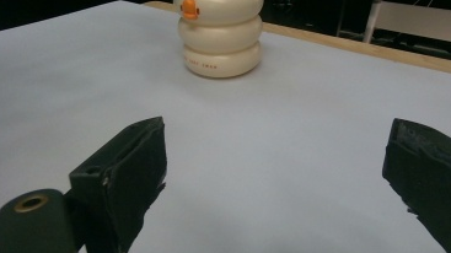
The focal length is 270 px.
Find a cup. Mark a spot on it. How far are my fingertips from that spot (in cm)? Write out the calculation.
Where the fingertips would meet: at (268, 133), depth: about 11.2 cm
Cup: at (218, 1), depth: about 27.1 cm
Forward = object depth - fingertip depth = 27.1 - 11.2 = 15.9 cm
Right of the fingertips: about -3.9 cm
Down from the fingertips: about -12.4 cm
Straight-line distance = sqrt(forward^2 + right^2 + down^2) = sqrt(15.9^2 + (-3.9)^2 + (-12.4)^2) = 20.5 cm
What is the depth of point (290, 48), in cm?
40.1
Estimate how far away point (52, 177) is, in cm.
20.9
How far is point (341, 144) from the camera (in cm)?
23.8
